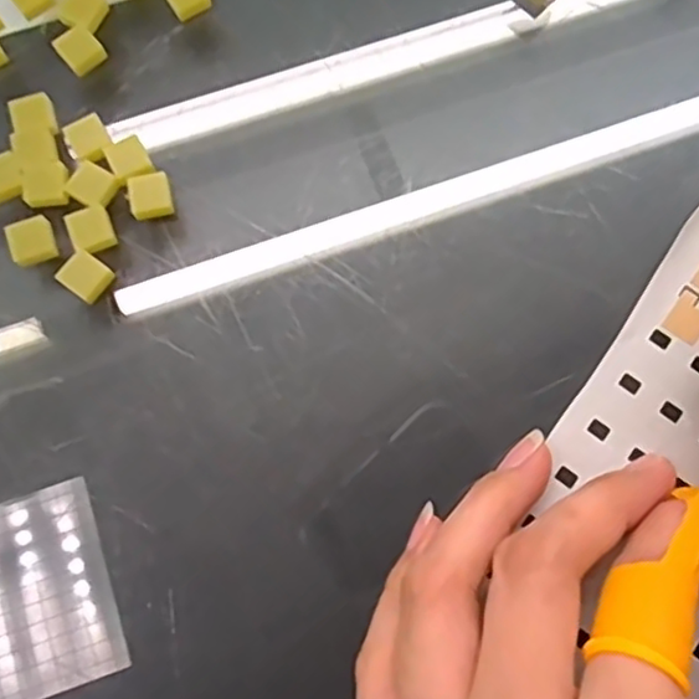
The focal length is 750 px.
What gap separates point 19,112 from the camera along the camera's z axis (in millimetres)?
205

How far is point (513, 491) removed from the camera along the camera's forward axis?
6.62 inches

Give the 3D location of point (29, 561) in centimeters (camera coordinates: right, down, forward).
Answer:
(-98.3, 65.1, 232.5)

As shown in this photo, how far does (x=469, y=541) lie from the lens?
0.529 feet

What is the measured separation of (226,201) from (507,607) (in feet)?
3.057

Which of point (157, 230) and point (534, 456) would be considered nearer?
point (534, 456)

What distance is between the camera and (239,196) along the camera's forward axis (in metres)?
1.026

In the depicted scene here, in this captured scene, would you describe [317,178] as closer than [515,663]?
No

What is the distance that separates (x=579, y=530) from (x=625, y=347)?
0.057 meters

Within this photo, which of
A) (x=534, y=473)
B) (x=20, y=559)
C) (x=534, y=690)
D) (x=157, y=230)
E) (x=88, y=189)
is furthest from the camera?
(x=20, y=559)

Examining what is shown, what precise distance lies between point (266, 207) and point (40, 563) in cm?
176.0

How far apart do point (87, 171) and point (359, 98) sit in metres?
0.842

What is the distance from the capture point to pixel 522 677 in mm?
141

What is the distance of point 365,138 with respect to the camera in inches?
39.86

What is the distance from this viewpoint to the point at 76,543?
2.376 metres

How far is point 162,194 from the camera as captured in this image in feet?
0.658

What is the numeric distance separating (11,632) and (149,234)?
180.8cm

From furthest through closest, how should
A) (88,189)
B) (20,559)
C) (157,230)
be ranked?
(20,559) > (157,230) > (88,189)

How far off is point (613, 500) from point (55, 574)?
2466 millimetres

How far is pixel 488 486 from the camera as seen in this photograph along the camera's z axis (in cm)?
17.0

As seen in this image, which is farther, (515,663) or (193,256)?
(193,256)

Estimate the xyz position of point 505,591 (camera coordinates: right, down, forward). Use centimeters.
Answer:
(3.1, 4.8, 15.0)

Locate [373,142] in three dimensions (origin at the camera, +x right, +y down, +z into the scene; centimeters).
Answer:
(3.2, -28.1, 101.5)
